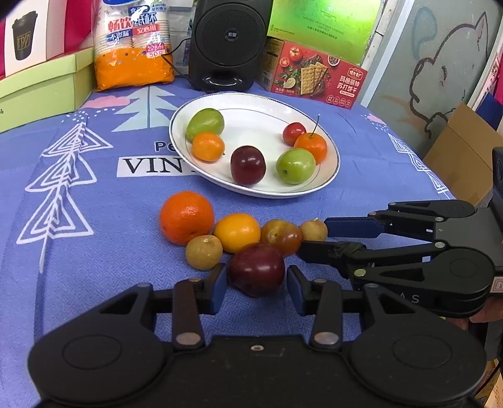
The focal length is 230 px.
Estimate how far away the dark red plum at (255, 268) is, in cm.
14.8
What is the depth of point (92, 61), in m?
0.253
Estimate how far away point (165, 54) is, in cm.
30.4
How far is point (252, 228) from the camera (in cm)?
16.9
